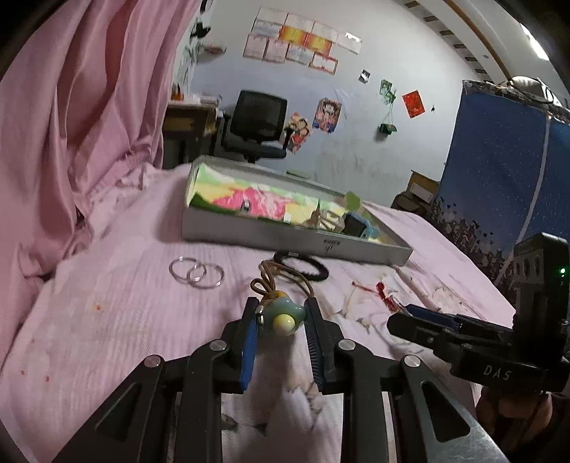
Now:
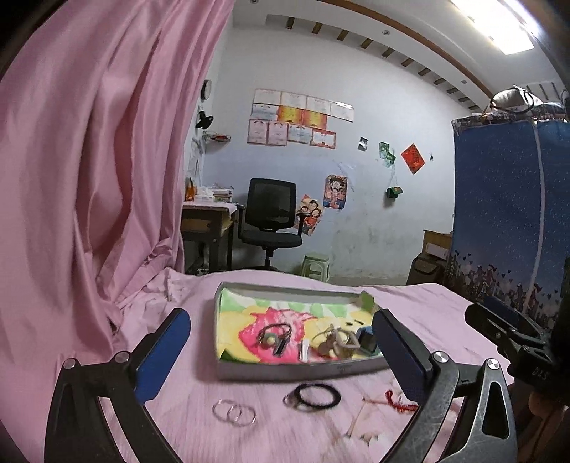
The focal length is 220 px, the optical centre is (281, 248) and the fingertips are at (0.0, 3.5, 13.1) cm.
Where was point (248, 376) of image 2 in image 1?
[219, 237]
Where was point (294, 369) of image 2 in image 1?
[274, 230]
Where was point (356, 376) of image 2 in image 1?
[342, 260]
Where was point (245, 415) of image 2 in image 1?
[210, 275]
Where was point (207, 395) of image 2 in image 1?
[166, 254]
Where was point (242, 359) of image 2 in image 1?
[215, 208]
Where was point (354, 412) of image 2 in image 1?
[345, 291]
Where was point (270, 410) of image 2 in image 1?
[243, 271]
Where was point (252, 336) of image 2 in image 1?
[227, 205]
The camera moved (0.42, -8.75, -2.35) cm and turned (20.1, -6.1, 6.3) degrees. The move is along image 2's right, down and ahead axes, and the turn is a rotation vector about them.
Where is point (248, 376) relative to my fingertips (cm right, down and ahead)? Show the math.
In image 1: (219, 237)
Lens distortion: too large to triangulate
Depth by eye ≈ 22.6 cm
Right of the camera ≈ -3.9 cm
Down from the camera ≈ 15.2 cm
Offset = (right, down, depth) - fingertips = (-3.9, 15.2, 22.6) - (0.0, 3.5, 13.1) = (-3.9, 11.7, 9.5) cm
Between the fingers? no
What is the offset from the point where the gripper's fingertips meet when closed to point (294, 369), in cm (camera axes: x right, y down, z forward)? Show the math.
In image 1: (274, 230)
Lens distortion: too large to triangulate
Depth by eye ≈ 23.5 cm
Right of the camera ≈ 1.5 cm
Down from the camera ≈ 14.5 cm
Offset = (right, down, depth) - fingertips = (1.5, 14.5, 23.5) - (0.0, 3.5, 13.1) = (1.5, 11.0, 10.4) cm
Between the fingers? no
